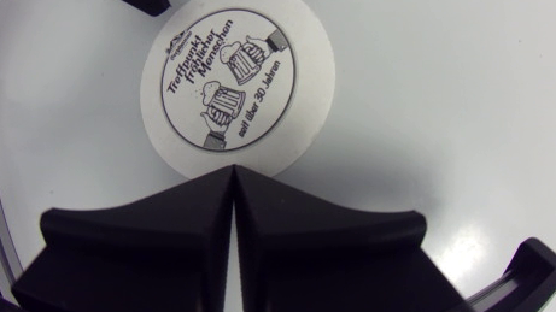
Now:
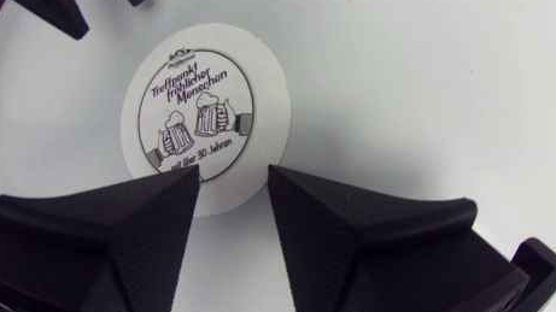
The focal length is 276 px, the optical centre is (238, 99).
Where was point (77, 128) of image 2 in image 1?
[91, 105]
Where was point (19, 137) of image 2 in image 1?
[24, 119]
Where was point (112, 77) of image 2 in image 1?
[133, 50]
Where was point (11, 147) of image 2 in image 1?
[14, 129]
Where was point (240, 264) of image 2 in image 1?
hidden
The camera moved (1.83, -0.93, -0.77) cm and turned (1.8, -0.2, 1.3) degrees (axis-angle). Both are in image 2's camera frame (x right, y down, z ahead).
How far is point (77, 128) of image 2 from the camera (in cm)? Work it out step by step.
In image 1: (91, 105)
Lens distortion: too large to triangulate
Depth: about 17.5 cm
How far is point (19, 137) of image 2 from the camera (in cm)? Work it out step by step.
In image 1: (24, 119)
Lens distortion: too large to triangulate
Depth: about 22.1 cm
